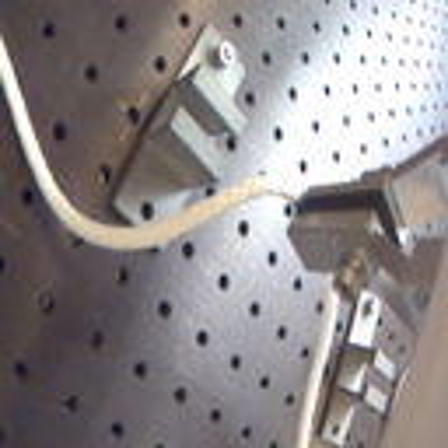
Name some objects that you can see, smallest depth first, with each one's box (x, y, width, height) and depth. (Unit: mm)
1. gray metal bracket: [112, 24, 133, 200], 150 mm
2. gray metal bracket: [322, 290, 74, 154], 225 mm

